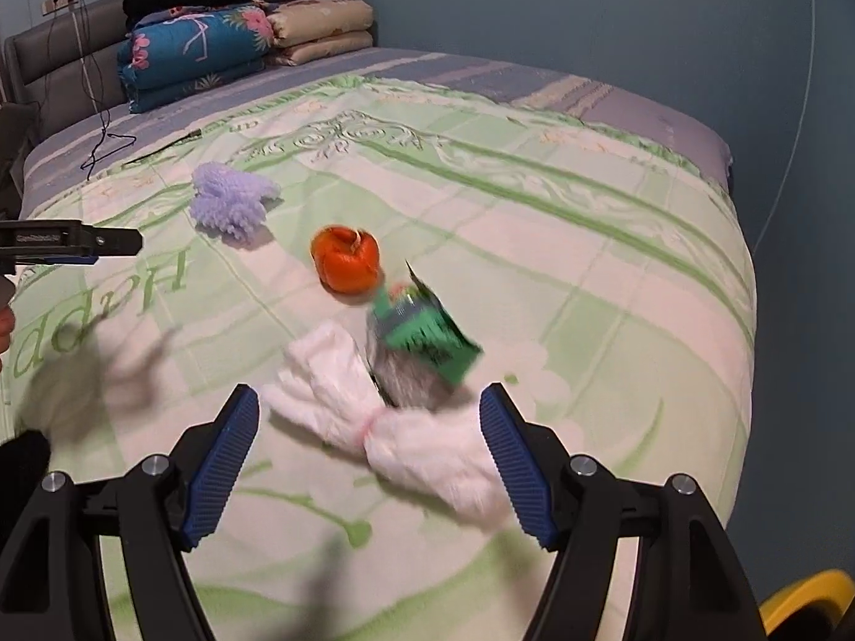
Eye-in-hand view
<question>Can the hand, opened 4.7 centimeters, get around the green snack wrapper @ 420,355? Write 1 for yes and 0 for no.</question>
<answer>0</answer>
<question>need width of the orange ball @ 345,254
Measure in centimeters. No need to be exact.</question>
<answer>Approximately 5 centimeters.</answer>
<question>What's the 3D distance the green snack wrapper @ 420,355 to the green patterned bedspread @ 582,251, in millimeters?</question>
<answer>Approximately 199 millimeters.</answer>
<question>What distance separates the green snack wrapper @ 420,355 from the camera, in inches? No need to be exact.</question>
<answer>Approximately 8 inches.</answer>
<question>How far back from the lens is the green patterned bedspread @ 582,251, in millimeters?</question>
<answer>Approximately 293 millimeters.</answer>
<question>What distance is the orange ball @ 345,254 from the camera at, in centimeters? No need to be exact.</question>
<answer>Approximately 29 centimeters.</answer>
